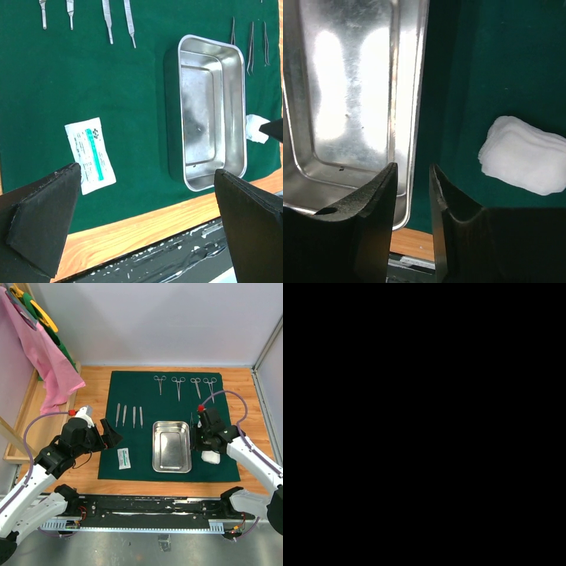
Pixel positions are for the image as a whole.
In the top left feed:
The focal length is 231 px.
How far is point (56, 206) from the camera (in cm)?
11.2
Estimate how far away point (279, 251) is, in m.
0.075
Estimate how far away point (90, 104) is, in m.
0.303
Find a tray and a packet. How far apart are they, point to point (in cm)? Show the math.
Tray: pixel (213, 136), depth ~ 44.0 cm
Packet: pixel (91, 154), depth ~ 30.5 cm
Gap in the image plane ~ 20.1 cm
Depth gap = 44.0 - 30.5 = 13.5 cm
Total distance = sqrt(gap in the image plane**2 + depth gap**2) = sqrt(20.1**2 + 13.5**2) = 24.2 cm
